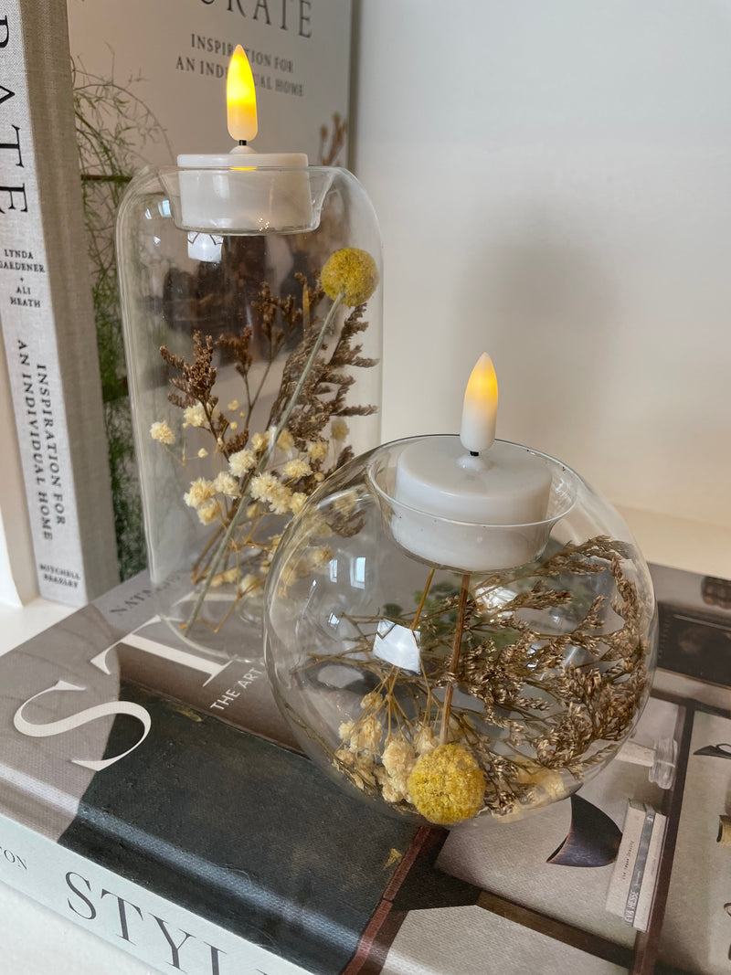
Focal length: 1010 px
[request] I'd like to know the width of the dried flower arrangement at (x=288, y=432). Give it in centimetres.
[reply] I'd put it at 6.3 centimetres.
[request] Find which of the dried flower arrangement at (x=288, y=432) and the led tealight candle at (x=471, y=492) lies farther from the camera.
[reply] That's the dried flower arrangement.
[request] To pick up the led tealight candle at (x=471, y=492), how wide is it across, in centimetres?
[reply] Best guess: 3.7 centimetres.
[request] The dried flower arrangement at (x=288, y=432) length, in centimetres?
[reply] 13.2 centimetres, roughly.
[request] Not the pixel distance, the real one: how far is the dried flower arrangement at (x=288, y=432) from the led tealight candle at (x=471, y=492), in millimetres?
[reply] The distance is about 106 millimetres.
